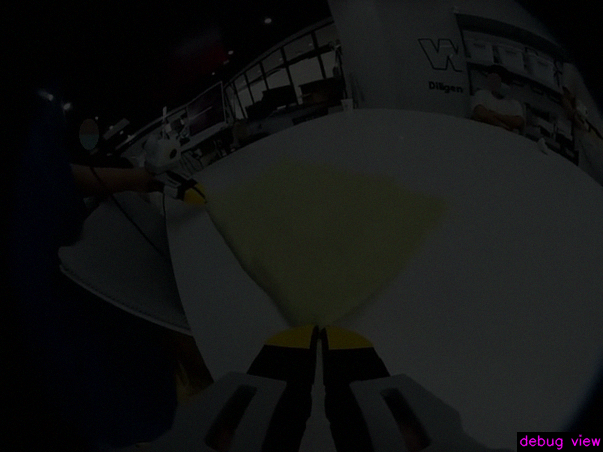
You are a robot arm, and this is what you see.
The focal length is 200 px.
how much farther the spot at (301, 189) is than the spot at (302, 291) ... 15.4 cm
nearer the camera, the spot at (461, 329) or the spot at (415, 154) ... the spot at (461, 329)
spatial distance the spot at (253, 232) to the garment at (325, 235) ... 10.1 cm
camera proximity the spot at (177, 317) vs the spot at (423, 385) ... the spot at (423, 385)
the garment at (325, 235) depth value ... 21.8 cm
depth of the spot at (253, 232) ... 25.6 cm
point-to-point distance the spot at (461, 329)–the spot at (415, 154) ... 35.1 cm
